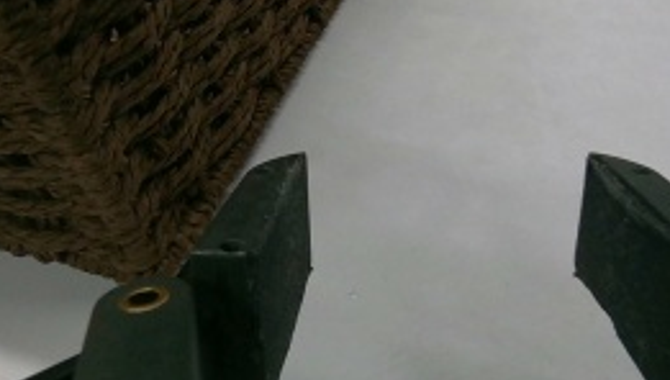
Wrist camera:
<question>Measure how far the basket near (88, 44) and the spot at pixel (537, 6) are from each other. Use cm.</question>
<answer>19.5 centimetres.</answer>
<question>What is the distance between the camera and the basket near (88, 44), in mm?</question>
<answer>116 millimetres.</answer>
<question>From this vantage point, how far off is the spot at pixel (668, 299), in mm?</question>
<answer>70 millimetres.</answer>
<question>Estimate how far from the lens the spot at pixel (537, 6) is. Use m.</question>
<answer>0.239 metres.</answer>
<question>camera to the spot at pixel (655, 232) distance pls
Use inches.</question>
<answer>2.8 inches.</answer>
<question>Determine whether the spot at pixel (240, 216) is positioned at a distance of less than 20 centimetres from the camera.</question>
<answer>Yes.</answer>
